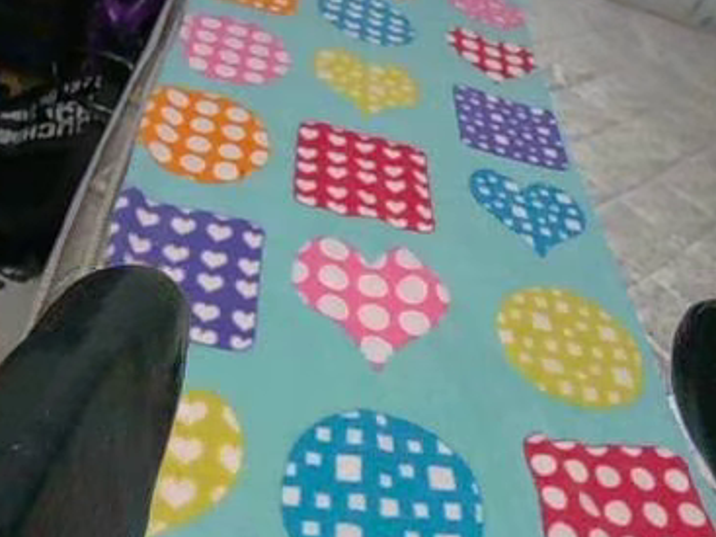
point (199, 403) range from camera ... 51.5 centimeters
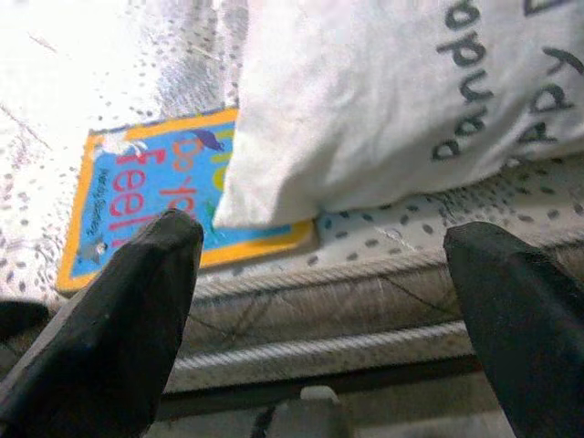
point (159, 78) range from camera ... 41.8 centimeters
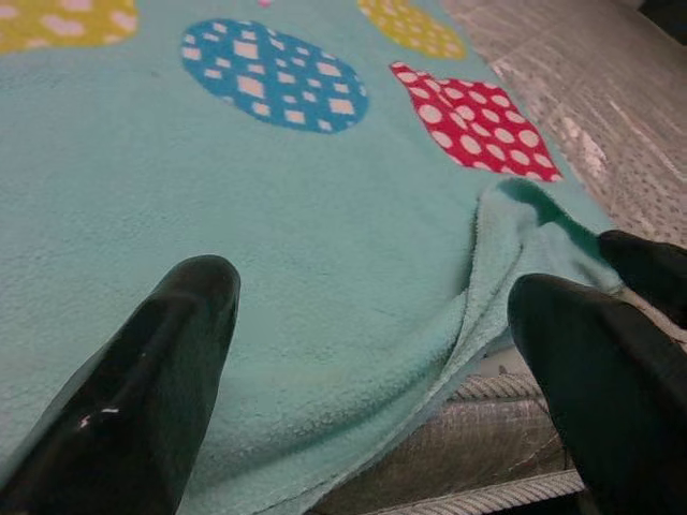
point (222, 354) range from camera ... 9.1 centimeters
